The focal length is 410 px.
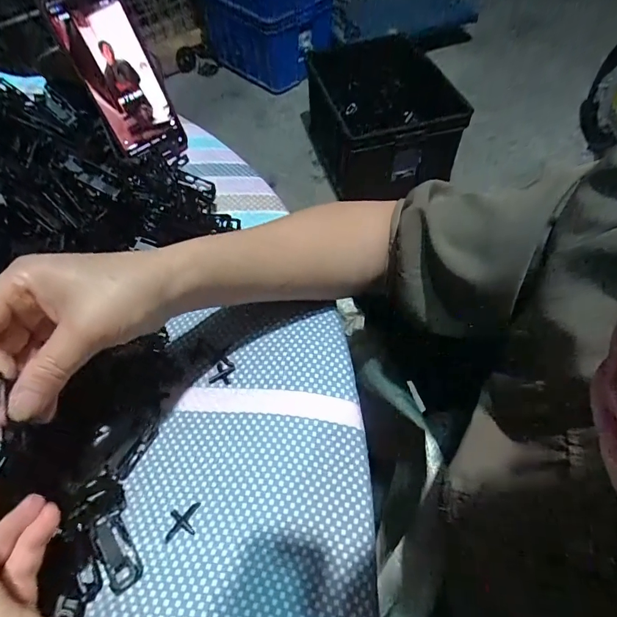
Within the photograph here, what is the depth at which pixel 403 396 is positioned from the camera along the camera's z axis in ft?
1.52

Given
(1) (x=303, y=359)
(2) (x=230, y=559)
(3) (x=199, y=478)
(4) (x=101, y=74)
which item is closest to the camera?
(2) (x=230, y=559)

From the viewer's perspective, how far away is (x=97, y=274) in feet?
0.69

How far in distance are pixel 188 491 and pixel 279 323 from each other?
139 mm

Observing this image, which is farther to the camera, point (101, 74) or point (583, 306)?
point (101, 74)

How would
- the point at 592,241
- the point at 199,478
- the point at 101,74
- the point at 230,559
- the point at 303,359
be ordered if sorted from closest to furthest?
the point at 592,241, the point at 230,559, the point at 199,478, the point at 303,359, the point at 101,74

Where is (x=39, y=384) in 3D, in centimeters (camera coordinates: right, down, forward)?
(-13.2, 3.8, 19.6)

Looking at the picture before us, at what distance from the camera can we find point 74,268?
8.28 inches

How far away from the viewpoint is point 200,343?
0.33 metres

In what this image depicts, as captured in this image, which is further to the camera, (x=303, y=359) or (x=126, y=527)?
(x=303, y=359)

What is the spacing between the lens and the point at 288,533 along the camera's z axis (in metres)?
0.25

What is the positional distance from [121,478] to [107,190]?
0.23 metres

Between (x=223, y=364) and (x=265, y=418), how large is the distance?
55 millimetres

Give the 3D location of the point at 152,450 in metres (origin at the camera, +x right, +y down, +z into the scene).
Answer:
(-0.109, 0.099, 0.279)

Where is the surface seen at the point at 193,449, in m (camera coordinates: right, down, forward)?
(-0.081, 0.098, 0.280)

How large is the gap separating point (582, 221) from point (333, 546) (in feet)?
0.76

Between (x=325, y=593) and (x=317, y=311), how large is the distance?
19.3 cm

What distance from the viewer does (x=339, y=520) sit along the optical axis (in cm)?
25.1

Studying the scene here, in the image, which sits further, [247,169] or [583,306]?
[247,169]

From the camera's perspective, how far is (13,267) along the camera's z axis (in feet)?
0.66

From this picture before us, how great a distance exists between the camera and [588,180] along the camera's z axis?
0.728 ft

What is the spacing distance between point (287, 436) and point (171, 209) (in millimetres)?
225

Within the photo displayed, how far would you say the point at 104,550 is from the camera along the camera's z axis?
0.24 m
